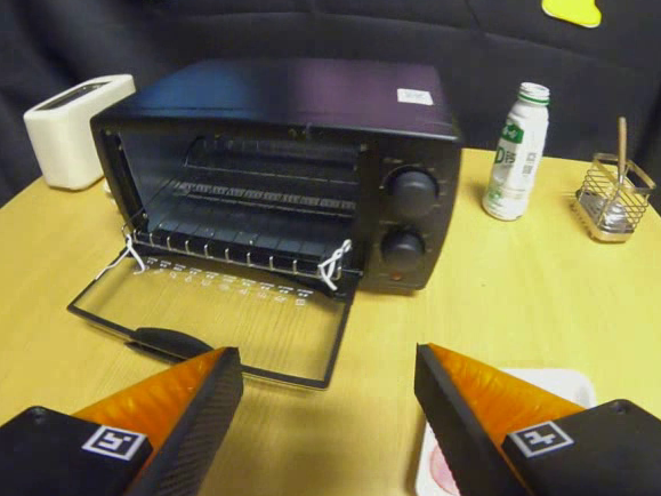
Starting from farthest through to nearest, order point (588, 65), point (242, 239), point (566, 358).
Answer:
1. point (588, 65)
2. point (242, 239)
3. point (566, 358)

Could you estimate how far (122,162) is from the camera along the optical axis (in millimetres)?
333

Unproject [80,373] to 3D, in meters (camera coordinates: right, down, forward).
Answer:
(-0.237, 0.148, 0.283)

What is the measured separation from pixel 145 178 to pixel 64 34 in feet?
2.164

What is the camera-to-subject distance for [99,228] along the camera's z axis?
45.1 centimetres

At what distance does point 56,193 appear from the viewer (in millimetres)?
521

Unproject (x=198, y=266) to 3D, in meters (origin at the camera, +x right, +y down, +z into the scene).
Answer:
(-0.148, 0.027, 0.403)

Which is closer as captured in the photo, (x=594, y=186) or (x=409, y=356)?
(x=409, y=356)

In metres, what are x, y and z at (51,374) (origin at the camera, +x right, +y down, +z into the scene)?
(-0.273, 0.156, 0.274)

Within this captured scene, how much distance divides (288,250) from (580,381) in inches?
12.34

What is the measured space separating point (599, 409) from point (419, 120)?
25.2 cm

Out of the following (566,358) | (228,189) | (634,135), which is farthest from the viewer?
(634,135)

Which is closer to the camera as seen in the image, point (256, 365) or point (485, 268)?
point (256, 365)

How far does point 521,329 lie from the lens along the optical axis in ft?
1.085

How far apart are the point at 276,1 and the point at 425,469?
32.46 inches

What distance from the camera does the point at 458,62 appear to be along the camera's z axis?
642 mm

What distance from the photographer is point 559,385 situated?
0.265 m

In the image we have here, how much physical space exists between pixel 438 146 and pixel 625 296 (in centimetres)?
33.4

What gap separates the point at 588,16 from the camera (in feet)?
1.674

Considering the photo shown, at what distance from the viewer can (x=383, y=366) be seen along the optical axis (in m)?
0.311

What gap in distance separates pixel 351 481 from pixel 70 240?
1.543ft

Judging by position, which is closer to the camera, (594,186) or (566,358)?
(566,358)

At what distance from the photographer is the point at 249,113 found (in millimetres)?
273
